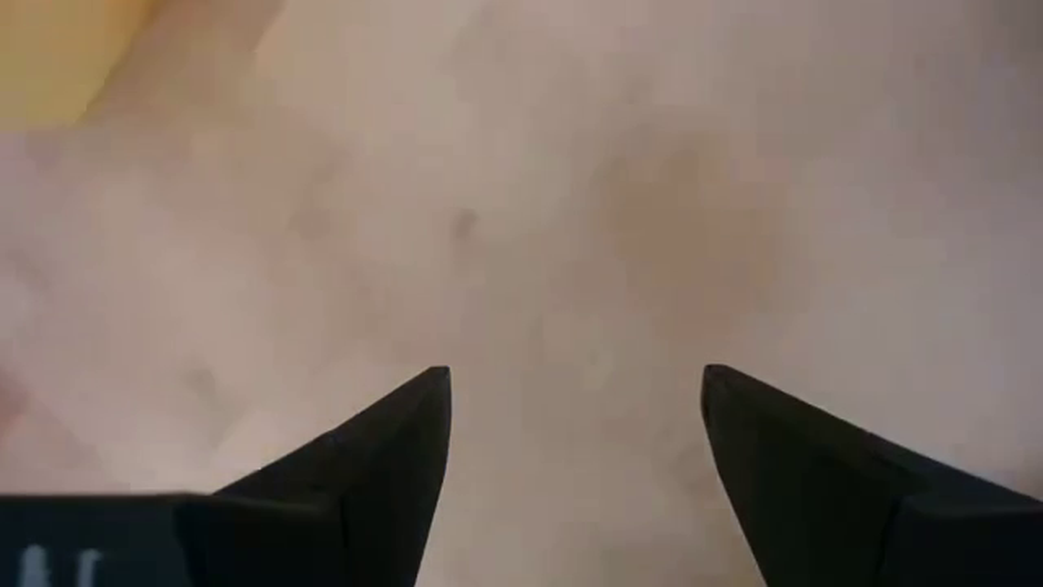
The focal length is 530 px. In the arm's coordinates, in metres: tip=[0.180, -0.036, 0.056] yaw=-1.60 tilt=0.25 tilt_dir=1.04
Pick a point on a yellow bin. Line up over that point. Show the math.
Yellow bin: pixel (67, 38)
Spot straight below the gripper: (599, 311)
Error right in the image ≈ -0.159 m
Error up in the image ≈ 0.081 m
Image right, in the arm's axes = (cos(yaw), sin(yaw)) = (cos(-1.60), sin(-1.60)) = (-0.029, -1.000)
Image up, in the arm's axes = (-sin(yaw), cos(yaw)) = (1.000, -0.029)
Move = error right × image right + error up × image up = -0.159 × (-0.029, -1.000) + 0.081 × (1.000, -0.029) = (0.086, 0.157) m
New position = tip + move = (0.180, -0.036) + (0.086, 0.157) = (0.266, 0.121) m
Length of the move = √(0.086² + 0.157²) = 0.179 m
Lined up to begin with (within 0.02 m)? 0.179 ≥ 0.02, so no
